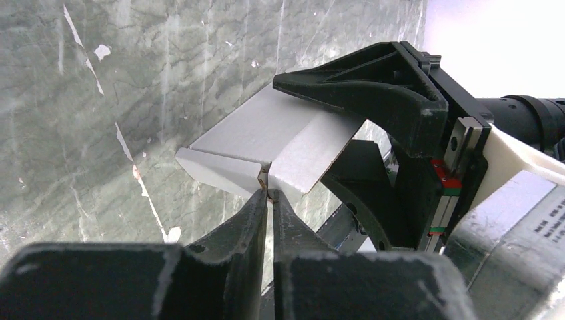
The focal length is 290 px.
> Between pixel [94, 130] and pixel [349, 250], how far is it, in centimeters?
41.0cm
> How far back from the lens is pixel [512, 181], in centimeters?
8.3cm
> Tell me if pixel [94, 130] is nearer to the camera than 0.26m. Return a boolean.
True
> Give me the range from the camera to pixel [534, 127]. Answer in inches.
5.3in
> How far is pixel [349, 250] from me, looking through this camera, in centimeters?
46.6cm
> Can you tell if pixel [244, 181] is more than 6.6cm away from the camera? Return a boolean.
True
